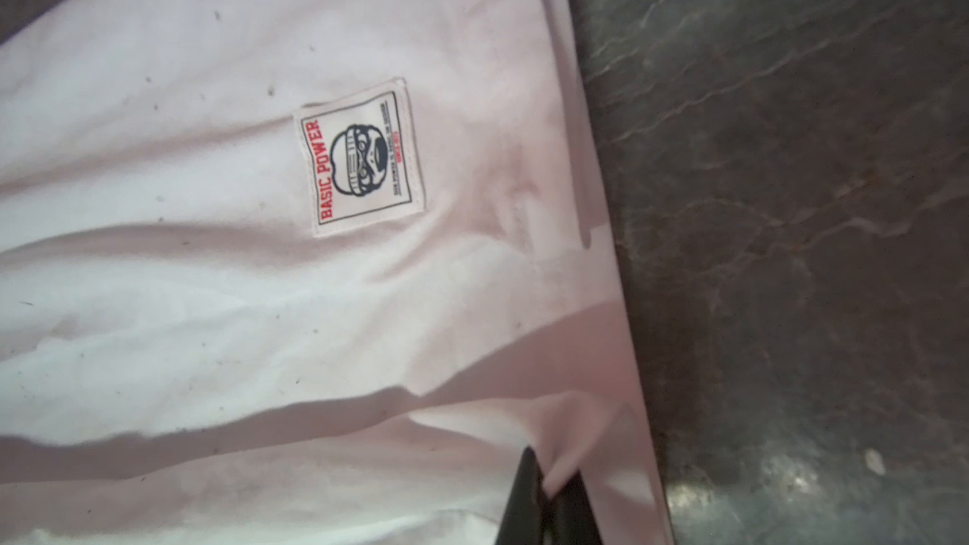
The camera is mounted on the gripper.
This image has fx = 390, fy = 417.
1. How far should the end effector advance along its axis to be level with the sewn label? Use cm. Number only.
5.8
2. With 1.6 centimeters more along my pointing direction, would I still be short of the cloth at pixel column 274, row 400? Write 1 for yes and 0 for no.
1
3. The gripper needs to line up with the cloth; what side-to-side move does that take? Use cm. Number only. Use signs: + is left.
8.7
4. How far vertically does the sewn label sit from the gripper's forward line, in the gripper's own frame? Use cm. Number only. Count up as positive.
6.4
